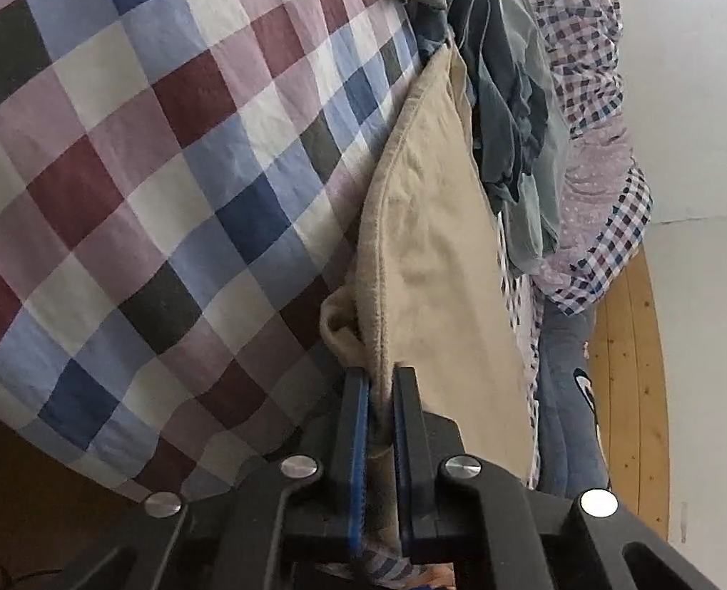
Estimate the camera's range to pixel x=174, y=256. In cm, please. 13.6 cm
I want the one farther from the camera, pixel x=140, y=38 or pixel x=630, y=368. pixel x=630, y=368
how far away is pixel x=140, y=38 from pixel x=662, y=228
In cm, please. 201.0 cm
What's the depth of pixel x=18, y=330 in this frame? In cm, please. 10.1 cm
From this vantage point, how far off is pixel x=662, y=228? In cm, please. 156.8 cm
